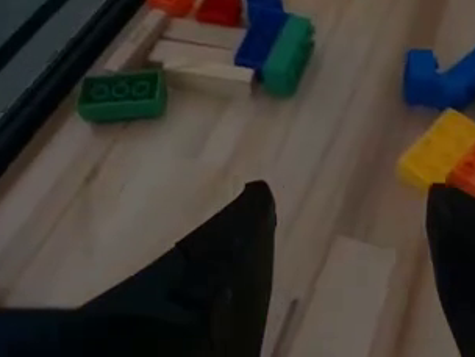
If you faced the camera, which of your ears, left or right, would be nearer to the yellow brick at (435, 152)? Left
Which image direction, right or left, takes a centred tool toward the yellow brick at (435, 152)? Right
